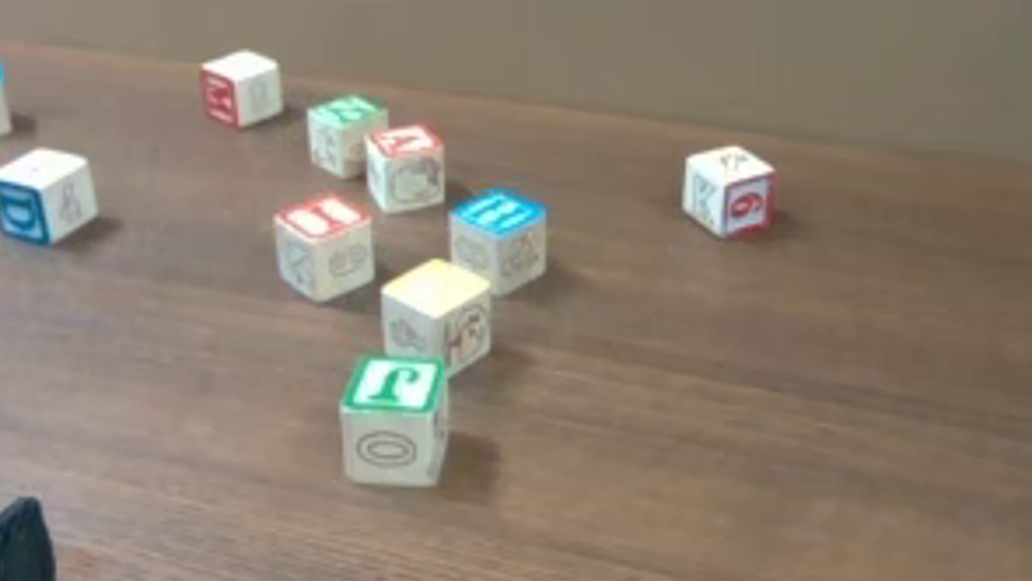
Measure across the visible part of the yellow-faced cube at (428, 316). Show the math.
True size ≈ 3.8 cm
Edges: (383, 316), (488, 316)
Apparent size = 488 − 383 = 105 px
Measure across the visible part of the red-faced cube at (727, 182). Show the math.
True size ≈ 4.0 cm
Edges: (727, 148), (727, 236)
Apparent size = 236 − 148 = 88 px
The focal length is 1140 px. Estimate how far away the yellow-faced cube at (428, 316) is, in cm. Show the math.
Distance from the camera = focal length × true size ÷ apparent size = 1140 × 3.8 ÷ 105 = 41.3 cm
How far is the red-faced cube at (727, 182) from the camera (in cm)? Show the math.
Distance from the camera = focal length × true size ÷ apparent size = 1140 × 4.0 ÷ 88 = 51.8 cm
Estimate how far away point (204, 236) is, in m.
0.507
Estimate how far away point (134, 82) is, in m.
0.666
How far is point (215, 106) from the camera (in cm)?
61.9
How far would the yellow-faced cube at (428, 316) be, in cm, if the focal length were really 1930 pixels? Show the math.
Distance from the camera = focal length × true size ÷ apparent size = 1930 × 3.8 ÷ 105 = 69.8 cm
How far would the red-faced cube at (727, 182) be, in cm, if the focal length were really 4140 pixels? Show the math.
Distance from the camera = focal length × true size ÷ apparent size = 4140 × 4.0 ÷ 88 = 188.2 cm
